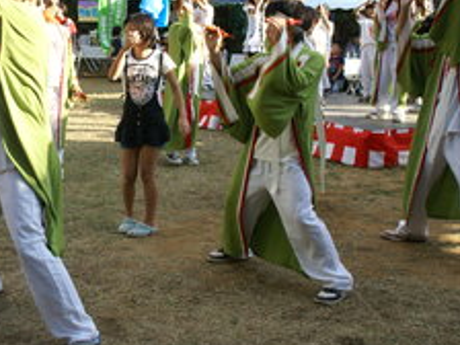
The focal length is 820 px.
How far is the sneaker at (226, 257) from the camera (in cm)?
481.2
